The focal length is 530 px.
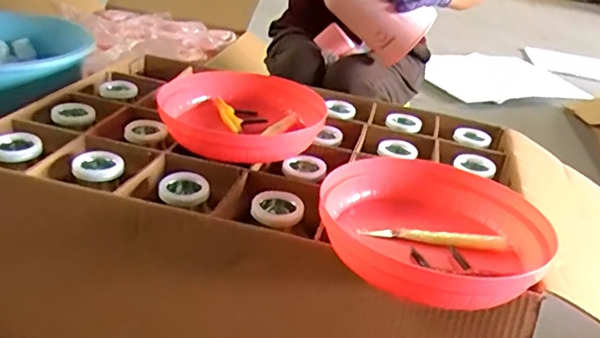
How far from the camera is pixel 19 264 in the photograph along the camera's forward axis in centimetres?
66.9

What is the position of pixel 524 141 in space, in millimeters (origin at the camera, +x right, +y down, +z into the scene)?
(364, -45, 858)

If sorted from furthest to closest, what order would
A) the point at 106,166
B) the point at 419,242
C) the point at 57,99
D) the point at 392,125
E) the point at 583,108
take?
the point at 583,108, the point at 392,125, the point at 57,99, the point at 106,166, the point at 419,242

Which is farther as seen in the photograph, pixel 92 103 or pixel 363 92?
pixel 363 92

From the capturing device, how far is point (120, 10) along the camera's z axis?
5.380ft

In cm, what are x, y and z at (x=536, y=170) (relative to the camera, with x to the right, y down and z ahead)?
(34.1, 0.3, 76.5)

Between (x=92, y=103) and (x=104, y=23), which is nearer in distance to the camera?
(x=92, y=103)

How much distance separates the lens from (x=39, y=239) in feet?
2.104

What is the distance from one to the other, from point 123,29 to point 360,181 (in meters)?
1.225

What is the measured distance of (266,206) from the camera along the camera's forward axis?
625 mm

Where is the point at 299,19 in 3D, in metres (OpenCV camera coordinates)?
(-0.001, -0.359, 1.277)

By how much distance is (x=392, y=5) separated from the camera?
0.981 metres

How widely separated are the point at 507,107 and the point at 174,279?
5.939ft

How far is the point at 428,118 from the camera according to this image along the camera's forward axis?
0.900 meters

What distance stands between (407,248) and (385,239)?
24 mm

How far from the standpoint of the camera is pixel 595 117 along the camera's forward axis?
1934 millimetres

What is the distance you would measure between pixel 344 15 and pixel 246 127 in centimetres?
40.0

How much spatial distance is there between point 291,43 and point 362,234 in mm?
684

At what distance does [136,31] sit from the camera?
5.220 feet

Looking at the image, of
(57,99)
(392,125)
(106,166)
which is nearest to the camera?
(106,166)

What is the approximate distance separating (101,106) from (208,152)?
210 mm

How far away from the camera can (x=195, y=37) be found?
5.189 feet

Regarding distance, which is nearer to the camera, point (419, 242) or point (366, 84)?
point (419, 242)
